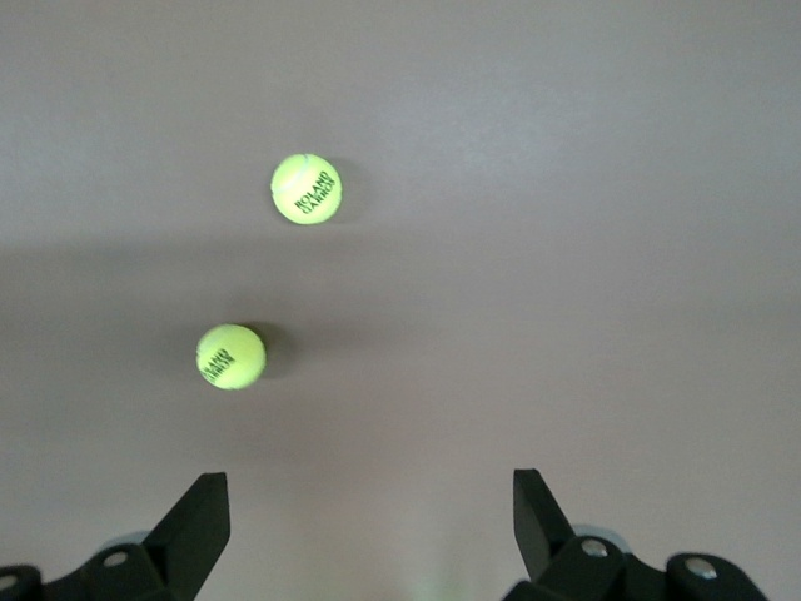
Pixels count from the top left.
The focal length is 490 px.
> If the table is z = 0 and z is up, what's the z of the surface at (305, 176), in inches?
2.1 inches
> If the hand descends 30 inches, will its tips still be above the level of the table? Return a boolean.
false
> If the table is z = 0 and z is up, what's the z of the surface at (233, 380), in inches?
2.2 inches
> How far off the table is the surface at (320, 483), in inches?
0.0 inches
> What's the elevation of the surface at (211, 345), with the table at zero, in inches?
2.0 inches
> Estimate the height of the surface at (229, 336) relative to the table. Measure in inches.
1.8 inches
